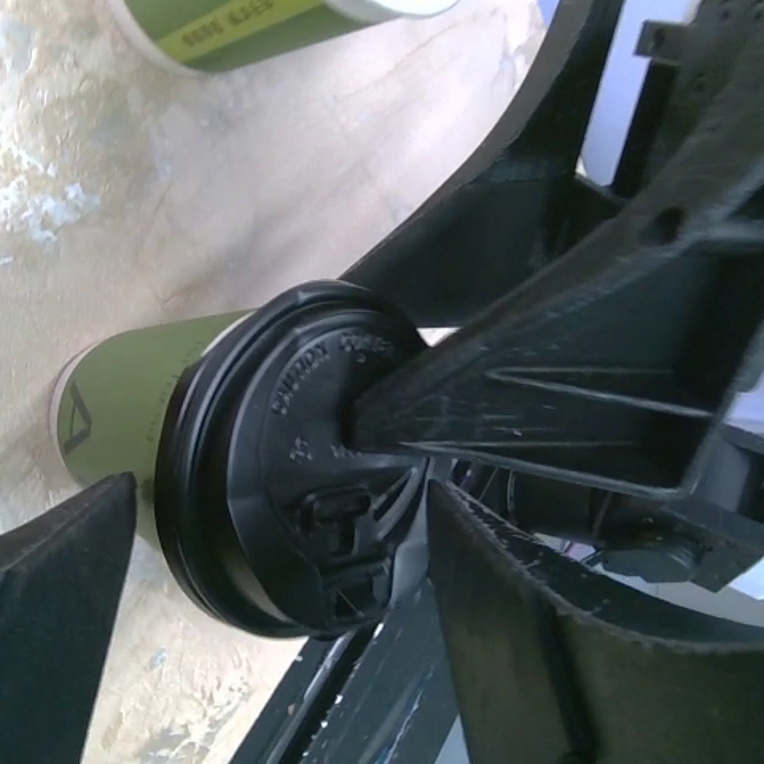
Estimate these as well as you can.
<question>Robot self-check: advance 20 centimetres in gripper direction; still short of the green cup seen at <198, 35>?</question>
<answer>Nope</answer>
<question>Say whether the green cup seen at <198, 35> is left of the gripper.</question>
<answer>Yep</answer>
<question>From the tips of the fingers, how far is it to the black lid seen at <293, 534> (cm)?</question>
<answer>1.3 centimetres.</answer>
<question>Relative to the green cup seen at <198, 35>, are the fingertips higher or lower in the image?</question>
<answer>Lower.</answer>
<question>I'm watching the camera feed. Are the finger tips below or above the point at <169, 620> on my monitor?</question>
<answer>Above.</answer>
